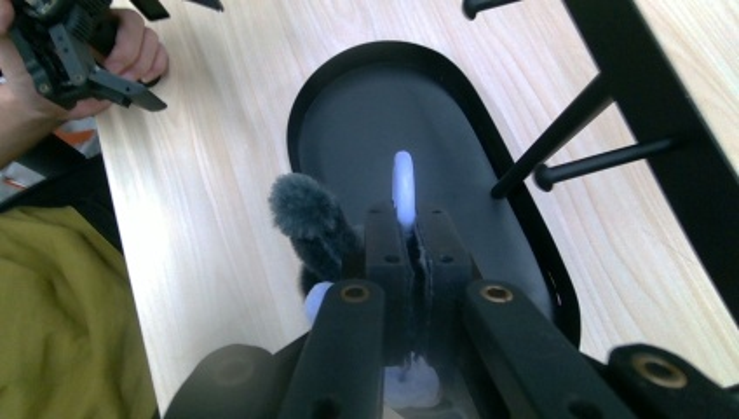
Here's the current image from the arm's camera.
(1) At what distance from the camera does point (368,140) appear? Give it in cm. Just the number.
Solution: 31.6
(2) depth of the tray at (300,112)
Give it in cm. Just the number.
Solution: 30.9
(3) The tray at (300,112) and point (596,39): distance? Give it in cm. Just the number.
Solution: 22.5
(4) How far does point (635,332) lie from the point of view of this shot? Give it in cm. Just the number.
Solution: 27.4
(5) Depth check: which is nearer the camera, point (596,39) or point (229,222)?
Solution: point (596,39)
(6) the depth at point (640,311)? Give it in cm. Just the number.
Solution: 27.6
